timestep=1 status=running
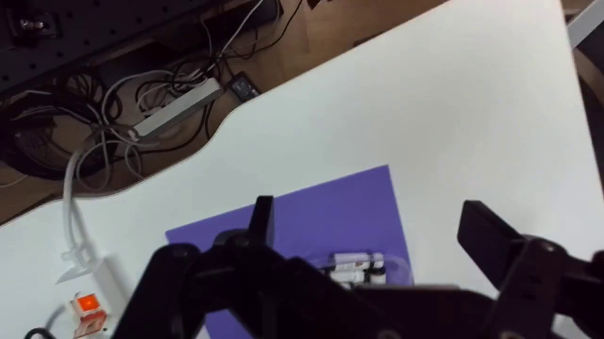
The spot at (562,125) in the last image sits five hundred thirty-seven millimetres from the camera.
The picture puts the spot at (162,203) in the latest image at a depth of four hundred sixty-one millimetres.
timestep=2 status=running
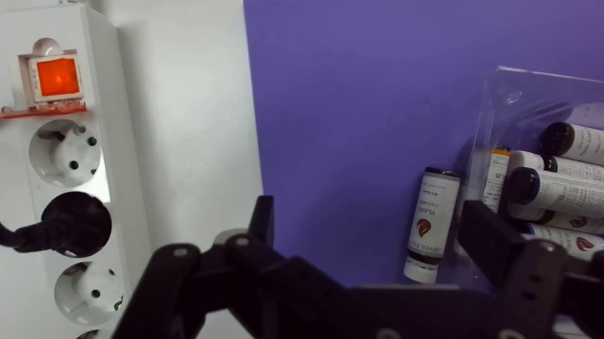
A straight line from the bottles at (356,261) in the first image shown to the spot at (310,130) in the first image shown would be two hundred five millimetres long.
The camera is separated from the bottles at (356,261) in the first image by five hundred eleven millimetres.
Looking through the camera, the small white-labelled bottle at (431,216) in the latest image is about two hundred thirty-one millimetres away.
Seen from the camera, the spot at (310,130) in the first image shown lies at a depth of four hundred seventy-two millimetres.
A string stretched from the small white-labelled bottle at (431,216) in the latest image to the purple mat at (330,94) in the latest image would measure one hundred nine millimetres.
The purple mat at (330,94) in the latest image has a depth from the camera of two hundred forty-seven millimetres.
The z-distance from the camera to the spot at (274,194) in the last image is two hundred forty-eight millimetres.
